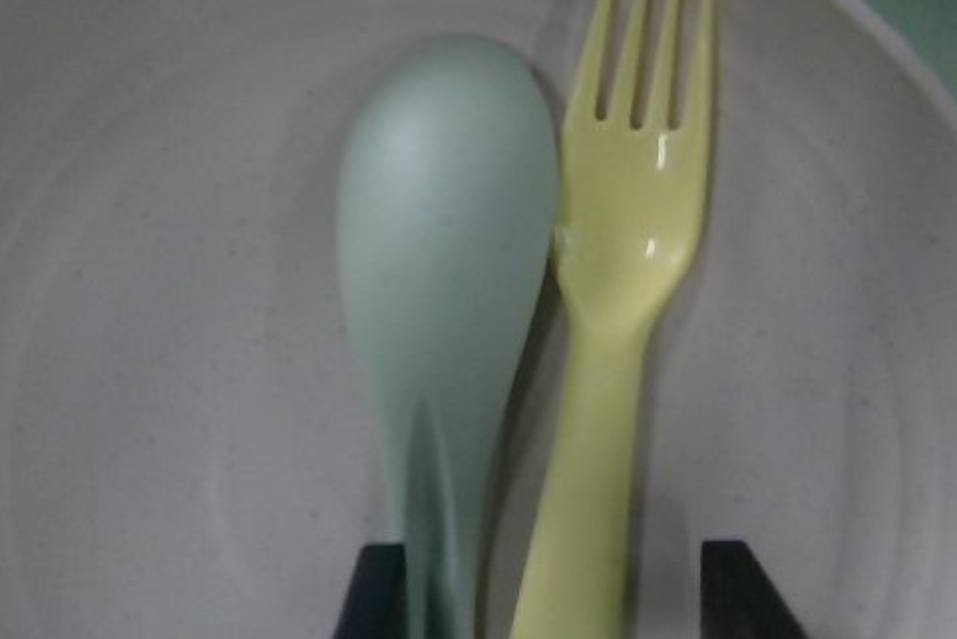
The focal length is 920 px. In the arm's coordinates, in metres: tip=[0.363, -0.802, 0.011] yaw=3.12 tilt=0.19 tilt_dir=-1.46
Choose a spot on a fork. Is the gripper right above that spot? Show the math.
Fork: at (631, 160)
Where the gripper would land: (552, 594)
Gap right in the image ≈ 0.014 m
Gap up in the image ≈ 0.074 m
Image right, in the arm's axes = (cos(yaw), sin(yaw)) = (cos(3.12), sin(3.12)) = (-1.000, 0.022)
Image up, in the arm's axes = (-sin(yaw), cos(yaw)) = (-0.022, -1.000)
Move = gap right × image right + gap up × image up = 0.014 × (-1.000, 0.022) + 0.074 × (-0.022, -1.000) = (-0.016, -0.074) m
Goal = tip + move = (0.363, -0.802) + (-0.016, -0.074) = (0.347, -0.876) m
Length of the move = √((-0.016)² + (-0.074)²) = 0.076 m
Lined up (within 0.02 m)? 0.076 ≥ 0.02, so no
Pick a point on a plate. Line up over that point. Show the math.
Plate: at (114, 488)
Where the gripper would land: (552, 594)
Gap right in the image ≈ -0.078 m
Gap up in the image ≈ 0.019 m
Image right, in the arm's axes = (cos(yaw), sin(yaw)) = (cos(3.12), sin(3.12)) = (-1.000, 0.022)
Image up, in the arm's axes = (-sin(yaw), cos(yaw)) = (-0.022, -1.000)
Move = gap right × image right + gap up × image up = -0.078 × (-1.000, 0.022) + 0.019 × (-0.022, -1.000) = (0.078, -0.021) m
Goal = tip + move = (0.363, -0.802) + (0.078, -0.021) = (0.441, -0.823) m
Length of the move = √(0.078² + (-0.021)²) = 0.081 m
Lined up before the move (within 0.02 m)? 0.081 ≥ 0.02, so no
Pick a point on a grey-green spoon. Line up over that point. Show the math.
Grey-green spoon: at (446, 180)
Where the gripper would land: (552, 594)
Gap right in the image ≈ -0.017 m
Gap up in the image ≈ 0.071 m
Image right, in the arm's axes = (cos(yaw), sin(yaw)) = (cos(3.12), sin(3.12)) = (-1.000, 0.022)
Image up, in the arm's axes = (-sin(yaw), cos(yaw)) = (-0.022, -1.000)
Move = gap right × image right + gap up × image up = -0.017 × (-1.000, 0.022) + 0.071 × (-0.022, -1.000) = (0.015, -0.071) m
Goal = tip + move = (0.363, -0.802) + (0.015, -0.071) = (0.378, -0.873) m
Length of the move = √(0.015² + (-0.071)²) = 0.073 m
Lined up before the move (within 0.02 m)? 0.073 ≥ 0.02, so no
